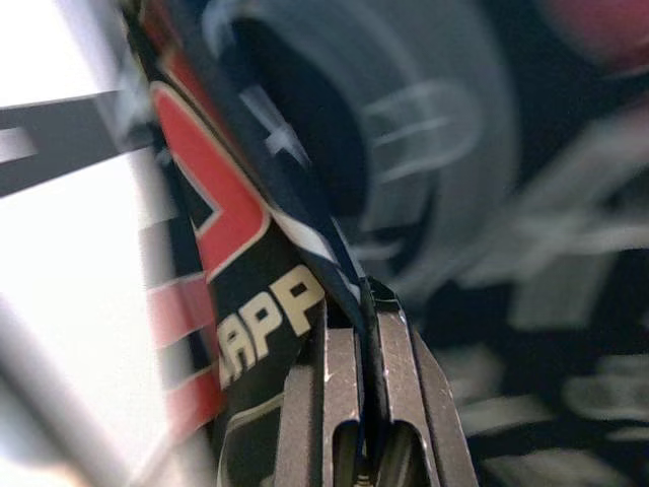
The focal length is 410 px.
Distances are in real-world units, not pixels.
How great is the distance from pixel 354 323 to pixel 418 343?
0.54 inches

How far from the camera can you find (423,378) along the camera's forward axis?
0.242 feet

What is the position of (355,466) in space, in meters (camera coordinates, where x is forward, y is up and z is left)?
(0.068, -0.038, -0.005)

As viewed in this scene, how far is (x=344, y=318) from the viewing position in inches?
3.36

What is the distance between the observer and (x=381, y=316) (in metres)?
0.08

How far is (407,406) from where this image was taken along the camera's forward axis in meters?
0.07

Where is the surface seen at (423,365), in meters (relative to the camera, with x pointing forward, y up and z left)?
(0.076, -0.023, -0.018)

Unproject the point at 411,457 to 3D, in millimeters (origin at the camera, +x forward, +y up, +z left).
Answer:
(66, -35, -14)

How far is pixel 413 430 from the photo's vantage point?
65 millimetres

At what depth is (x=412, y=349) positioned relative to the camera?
0.08m

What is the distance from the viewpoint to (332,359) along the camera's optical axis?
7.5 centimetres

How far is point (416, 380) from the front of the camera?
71mm

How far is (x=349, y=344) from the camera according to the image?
0.254 ft
